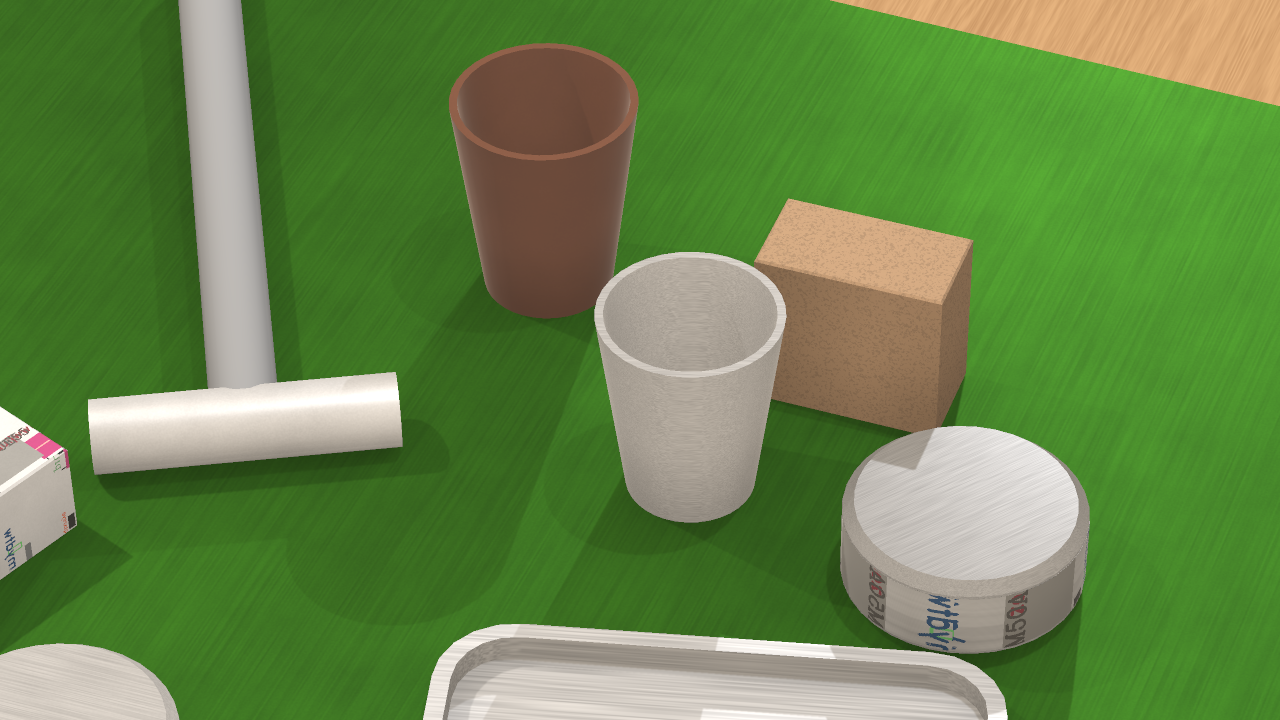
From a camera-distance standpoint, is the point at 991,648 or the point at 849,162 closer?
the point at 991,648

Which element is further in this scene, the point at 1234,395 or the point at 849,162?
the point at 849,162

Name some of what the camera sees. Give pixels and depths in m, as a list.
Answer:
- hammer (235,304): 1.565 m
- can (964,539): 1.455 m

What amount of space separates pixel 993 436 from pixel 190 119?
1.179 ft

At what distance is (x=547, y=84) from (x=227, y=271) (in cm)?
13.7

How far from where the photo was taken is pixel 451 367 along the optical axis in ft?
5.17

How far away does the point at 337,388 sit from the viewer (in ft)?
5.01

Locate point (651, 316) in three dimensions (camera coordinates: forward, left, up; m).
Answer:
(1.511, -0.004, 0.015)

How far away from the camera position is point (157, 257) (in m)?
1.62

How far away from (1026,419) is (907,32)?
234 millimetres

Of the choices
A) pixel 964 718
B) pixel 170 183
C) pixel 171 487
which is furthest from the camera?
pixel 170 183

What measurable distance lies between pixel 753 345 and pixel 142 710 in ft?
0.85

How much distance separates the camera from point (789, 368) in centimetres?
154.8

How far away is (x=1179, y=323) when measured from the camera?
1591mm

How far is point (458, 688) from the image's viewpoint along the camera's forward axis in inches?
57.05

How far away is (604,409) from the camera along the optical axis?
5.112 feet

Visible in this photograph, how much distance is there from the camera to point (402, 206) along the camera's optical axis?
1.65 metres

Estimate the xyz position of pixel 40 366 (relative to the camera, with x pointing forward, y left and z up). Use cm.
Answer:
(157.8, 22.1, -0.2)
